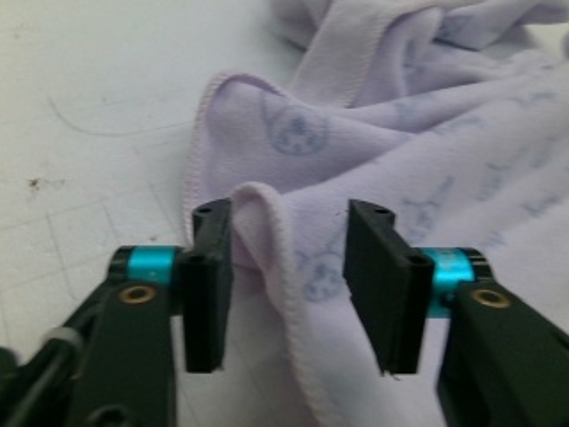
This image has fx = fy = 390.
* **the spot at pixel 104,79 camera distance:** 19 cm
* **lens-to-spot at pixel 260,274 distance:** 13 cm
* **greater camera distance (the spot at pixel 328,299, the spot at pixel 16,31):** The spot at pixel 16,31
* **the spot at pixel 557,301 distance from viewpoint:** 15 cm
